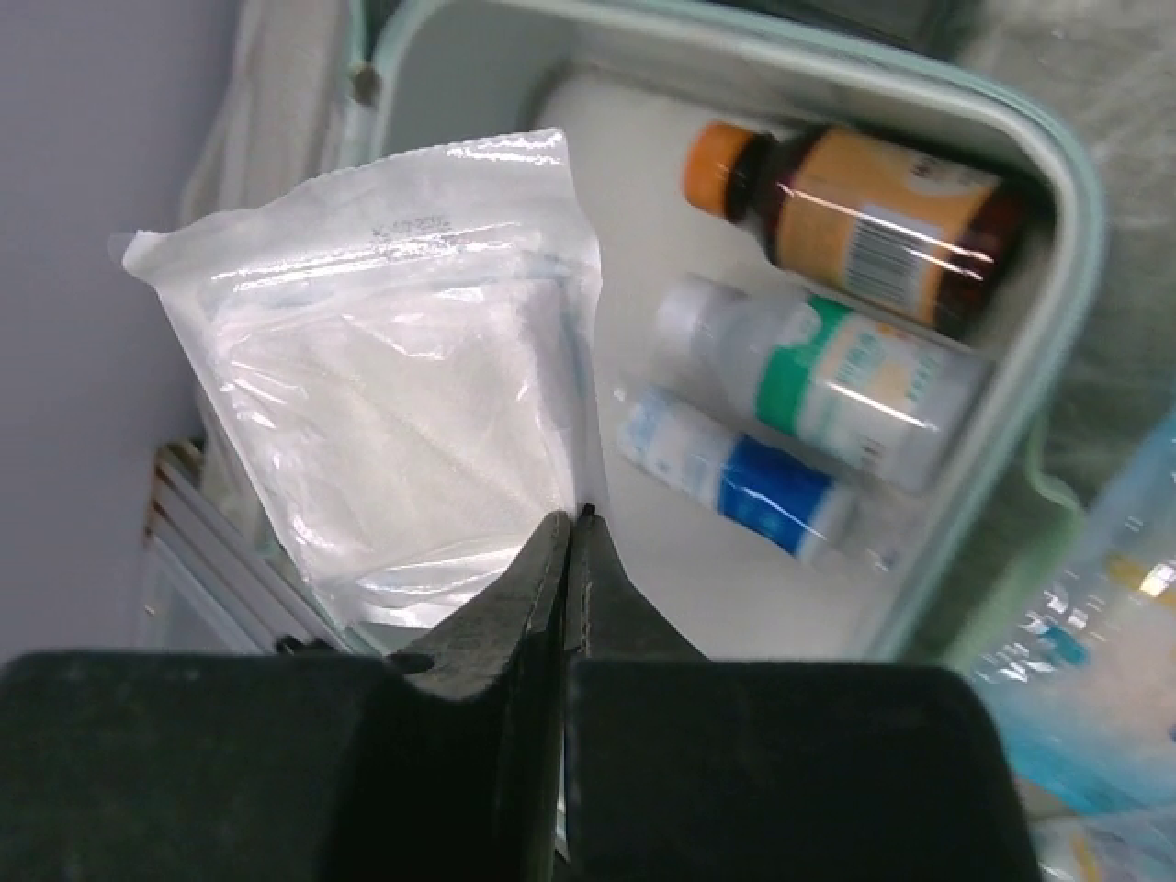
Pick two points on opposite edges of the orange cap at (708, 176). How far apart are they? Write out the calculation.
Real size ≈ 2.7 cm
Endpoints: (698, 209), (727, 124)
Size in the image = √((727 − 698)² + (209 − 124)²) = 90 px
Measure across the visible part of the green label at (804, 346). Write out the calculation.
Real size ≈ 4.1 cm
Endpoints: (769, 425), (825, 300)
Size in the image = √((825 − 769)² + (425 − 300)²) = 137 px
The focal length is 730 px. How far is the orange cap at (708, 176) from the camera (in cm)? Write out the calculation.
Depth = focal length × real size / size in the image = 730 × 2.7 / 90 = 21.9 cm
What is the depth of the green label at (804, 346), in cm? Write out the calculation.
Depth = focal length × real size / size in the image = 730 × 4.1 / 137 = 21.8 cm
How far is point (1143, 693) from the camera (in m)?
0.213
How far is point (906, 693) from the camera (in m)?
0.032
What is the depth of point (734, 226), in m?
0.254
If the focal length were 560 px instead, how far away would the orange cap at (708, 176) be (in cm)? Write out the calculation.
Depth = focal length × real size / size in the image = 560 × 2.7 / 90 = 16.8 cm
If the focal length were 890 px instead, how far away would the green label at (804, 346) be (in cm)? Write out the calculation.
Depth = focal length × real size / size in the image = 890 × 4.1 / 137 = 26.6 cm
